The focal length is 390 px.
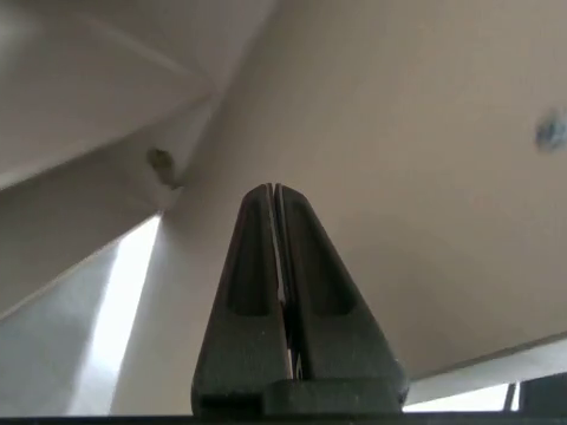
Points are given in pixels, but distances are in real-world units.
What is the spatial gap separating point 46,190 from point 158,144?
0.195 m

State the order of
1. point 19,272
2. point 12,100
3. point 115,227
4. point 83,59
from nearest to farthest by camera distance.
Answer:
point 12,100
point 83,59
point 19,272
point 115,227

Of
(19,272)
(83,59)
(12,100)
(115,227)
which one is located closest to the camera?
(12,100)

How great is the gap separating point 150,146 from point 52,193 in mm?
175

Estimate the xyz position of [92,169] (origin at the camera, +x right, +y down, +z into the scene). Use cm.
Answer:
(-33.8, -7.7, 64.8)

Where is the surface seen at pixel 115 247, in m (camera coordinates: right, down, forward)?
(-0.332, 0.068, 0.725)

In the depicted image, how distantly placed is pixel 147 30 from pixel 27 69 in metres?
0.178

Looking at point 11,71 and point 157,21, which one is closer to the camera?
point 11,71

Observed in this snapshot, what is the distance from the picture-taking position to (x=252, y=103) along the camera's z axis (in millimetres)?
494

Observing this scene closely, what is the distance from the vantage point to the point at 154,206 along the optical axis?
0.682 meters

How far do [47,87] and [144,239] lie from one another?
16.81 inches

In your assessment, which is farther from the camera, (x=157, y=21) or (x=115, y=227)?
(x=115, y=227)

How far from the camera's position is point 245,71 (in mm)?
491

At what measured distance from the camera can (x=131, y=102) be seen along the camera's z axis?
1.369 ft

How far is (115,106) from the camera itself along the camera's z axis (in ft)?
1.310

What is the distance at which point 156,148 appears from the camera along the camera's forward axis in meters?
0.619

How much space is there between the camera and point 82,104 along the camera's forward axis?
0.374m

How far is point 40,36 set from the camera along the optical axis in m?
0.392

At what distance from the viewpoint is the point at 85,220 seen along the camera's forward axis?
59.6 centimetres

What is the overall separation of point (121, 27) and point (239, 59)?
0.517 feet

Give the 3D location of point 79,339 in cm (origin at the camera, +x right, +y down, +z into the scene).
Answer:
(-34.2, 21.3, 60.7)

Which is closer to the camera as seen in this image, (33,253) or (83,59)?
(83,59)

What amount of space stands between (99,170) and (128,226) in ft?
0.386
